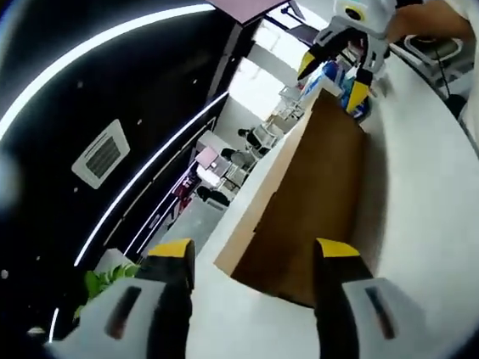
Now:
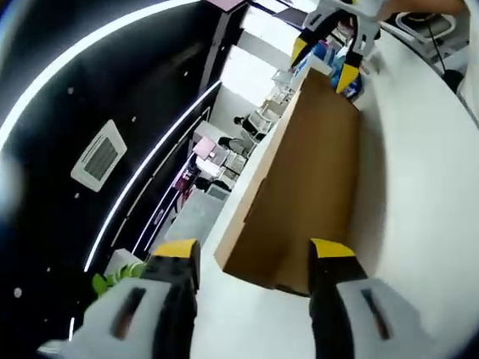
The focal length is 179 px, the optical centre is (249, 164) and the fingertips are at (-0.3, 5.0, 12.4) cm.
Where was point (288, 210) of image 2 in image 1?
[295, 222]
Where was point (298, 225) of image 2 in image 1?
[301, 237]
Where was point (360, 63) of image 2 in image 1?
[370, 82]
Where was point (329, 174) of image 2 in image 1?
[334, 191]
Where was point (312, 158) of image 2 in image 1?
[319, 175]
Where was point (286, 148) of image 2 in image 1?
[296, 165]
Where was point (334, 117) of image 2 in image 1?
[341, 138]
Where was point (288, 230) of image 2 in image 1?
[292, 242]
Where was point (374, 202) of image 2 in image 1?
[375, 216]
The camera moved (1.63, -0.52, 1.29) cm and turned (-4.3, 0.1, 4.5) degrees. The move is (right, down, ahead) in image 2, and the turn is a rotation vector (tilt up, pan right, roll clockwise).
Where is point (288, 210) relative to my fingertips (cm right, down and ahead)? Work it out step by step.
In image 1: (295, 222)
Lens distortion: too large to triangulate
Depth by eye ≈ 13.8 cm
Right of the camera ≈ 3.1 cm
Down from the camera ≈ 3.7 cm
From the fingertips = (right, down, depth) - fingertips = (3.1, 3.7, 13.8) - (-0.3, 5.0, 12.4) = (3.4, -1.3, 1.4) cm
If I closed now, would that point be between the fingertips? maybe
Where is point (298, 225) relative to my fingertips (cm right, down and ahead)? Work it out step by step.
In image 1: (301, 237)
Lens distortion: too large to triangulate
Depth by eye ≈ 13.7 cm
Right of the camera ≈ 4.0 cm
Down from the camera ≈ 5.0 cm
From the fingertips = (right, down, depth) - fingertips = (4.0, 5.0, 13.7) - (-0.3, 5.0, 12.4) = (4.3, 0.0, 1.3) cm
If I closed now, would that point be between the fingertips? maybe
